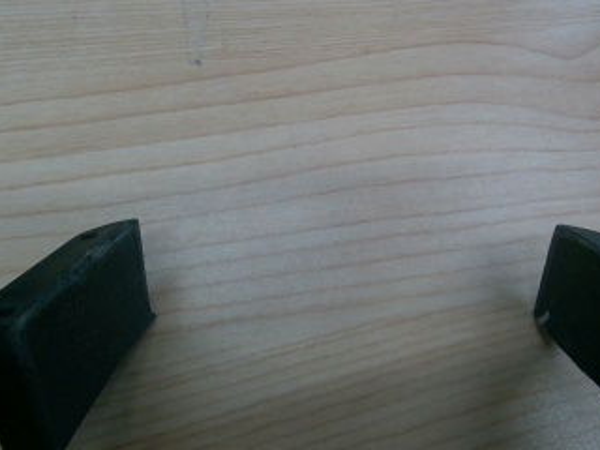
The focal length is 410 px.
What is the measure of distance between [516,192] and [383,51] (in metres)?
0.060

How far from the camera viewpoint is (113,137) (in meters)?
0.115

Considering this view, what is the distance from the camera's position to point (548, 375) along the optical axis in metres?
0.090

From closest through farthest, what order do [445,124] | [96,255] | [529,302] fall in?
[96,255]
[529,302]
[445,124]

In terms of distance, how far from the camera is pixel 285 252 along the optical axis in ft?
0.332

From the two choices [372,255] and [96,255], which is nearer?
[96,255]

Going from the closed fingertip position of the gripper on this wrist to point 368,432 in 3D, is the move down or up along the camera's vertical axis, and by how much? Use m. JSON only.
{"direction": "down", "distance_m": 0.037}

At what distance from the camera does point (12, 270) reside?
9.8cm

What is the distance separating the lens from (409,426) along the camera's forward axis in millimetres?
85

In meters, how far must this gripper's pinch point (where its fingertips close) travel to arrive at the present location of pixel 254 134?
0.041

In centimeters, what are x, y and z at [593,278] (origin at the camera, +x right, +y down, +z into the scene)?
(5.3, 1.0, 7.2)

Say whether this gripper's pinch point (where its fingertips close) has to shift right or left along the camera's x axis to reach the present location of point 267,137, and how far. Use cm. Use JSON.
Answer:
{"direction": "left", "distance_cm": 2.0}

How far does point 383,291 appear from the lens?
97 millimetres

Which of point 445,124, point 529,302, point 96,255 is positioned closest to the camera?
point 96,255

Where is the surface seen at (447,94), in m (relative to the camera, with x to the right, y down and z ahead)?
(0.045, -0.040, 0.122)

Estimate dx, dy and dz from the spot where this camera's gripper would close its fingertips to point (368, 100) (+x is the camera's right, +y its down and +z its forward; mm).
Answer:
(9, -44, 9)

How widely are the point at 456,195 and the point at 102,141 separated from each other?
9.9cm

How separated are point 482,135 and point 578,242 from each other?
0.051m

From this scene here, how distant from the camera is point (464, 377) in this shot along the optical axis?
8.9 cm

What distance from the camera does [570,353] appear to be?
0.080 m

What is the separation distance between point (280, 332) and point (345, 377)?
0.018m

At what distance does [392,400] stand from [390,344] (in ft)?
0.039

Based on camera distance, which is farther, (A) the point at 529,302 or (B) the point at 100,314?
(A) the point at 529,302

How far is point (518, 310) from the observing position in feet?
0.314

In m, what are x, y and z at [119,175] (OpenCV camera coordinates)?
(-0.049, -0.013, 0.110)

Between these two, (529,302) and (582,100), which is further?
(582,100)

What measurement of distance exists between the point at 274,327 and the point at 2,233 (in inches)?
2.88
